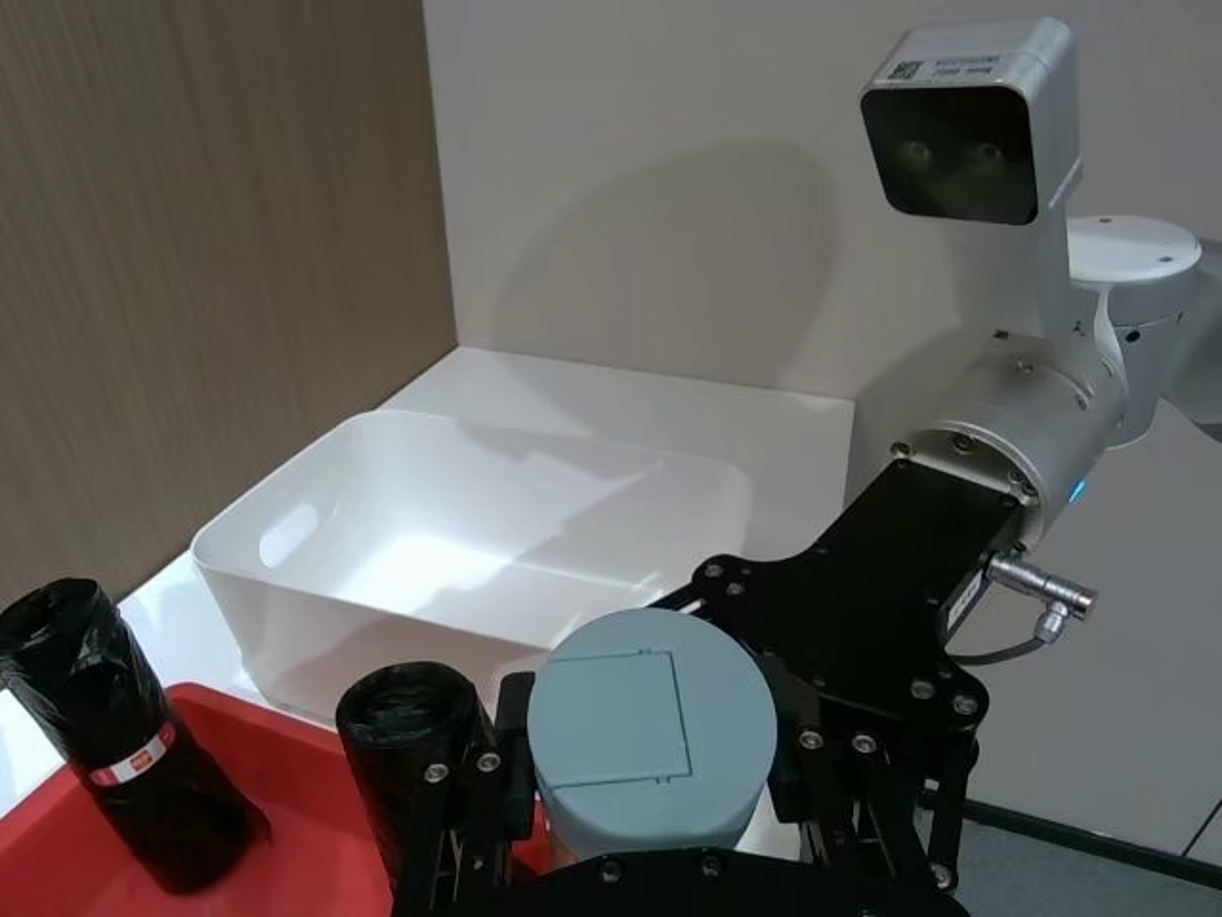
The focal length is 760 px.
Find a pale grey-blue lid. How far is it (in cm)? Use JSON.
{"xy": [652, 725], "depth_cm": 15.4}
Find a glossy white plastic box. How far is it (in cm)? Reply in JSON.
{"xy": [417, 535], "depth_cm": 59.3}
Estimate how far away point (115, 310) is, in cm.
50.8
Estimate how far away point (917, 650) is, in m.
0.193
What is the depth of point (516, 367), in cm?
88.7
